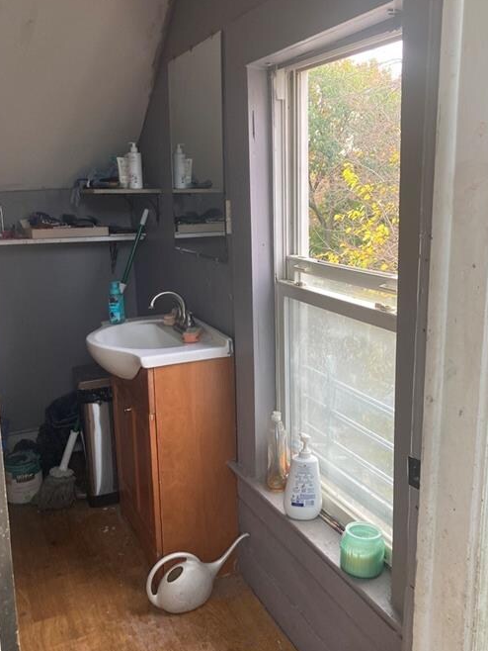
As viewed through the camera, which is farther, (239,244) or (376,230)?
(239,244)

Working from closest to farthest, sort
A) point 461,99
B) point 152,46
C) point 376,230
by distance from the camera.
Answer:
point 461,99, point 376,230, point 152,46

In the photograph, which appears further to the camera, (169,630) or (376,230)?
(169,630)

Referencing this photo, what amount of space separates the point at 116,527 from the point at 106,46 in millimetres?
1960

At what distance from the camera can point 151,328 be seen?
256 cm

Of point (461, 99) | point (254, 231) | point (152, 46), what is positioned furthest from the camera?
point (152, 46)

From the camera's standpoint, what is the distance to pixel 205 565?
216 centimetres

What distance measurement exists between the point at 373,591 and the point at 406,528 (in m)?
0.24

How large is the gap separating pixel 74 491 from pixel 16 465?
0.94 ft

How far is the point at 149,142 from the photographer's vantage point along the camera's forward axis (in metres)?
2.84

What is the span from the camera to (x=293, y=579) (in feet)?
6.28

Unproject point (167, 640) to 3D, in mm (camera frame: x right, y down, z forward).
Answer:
(-240, 990, 1996)

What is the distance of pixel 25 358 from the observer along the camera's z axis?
10.7 feet

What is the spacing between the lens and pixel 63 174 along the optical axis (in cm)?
302

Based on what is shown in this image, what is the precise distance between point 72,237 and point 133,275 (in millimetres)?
531

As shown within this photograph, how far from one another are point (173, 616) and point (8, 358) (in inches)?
66.7

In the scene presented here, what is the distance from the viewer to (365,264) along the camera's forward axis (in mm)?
1588

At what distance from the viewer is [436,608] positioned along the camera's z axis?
0.92 meters

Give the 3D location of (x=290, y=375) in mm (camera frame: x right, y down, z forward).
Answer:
(152, 161, 2017)

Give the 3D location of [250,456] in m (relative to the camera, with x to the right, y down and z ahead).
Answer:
(0.02, 0.45, 2.14)

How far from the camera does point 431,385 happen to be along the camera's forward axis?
887 millimetres

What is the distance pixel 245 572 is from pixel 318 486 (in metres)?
0.64
